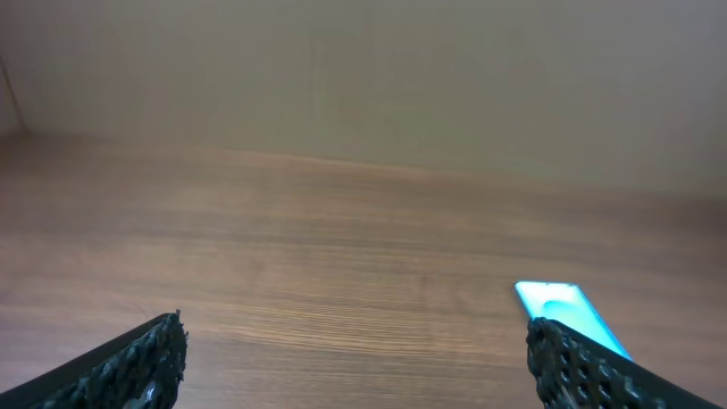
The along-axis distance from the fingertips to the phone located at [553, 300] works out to 22.0 cm.
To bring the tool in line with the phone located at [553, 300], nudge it right.
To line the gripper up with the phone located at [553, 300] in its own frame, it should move 19.2 cm right and 17.6 cm down.
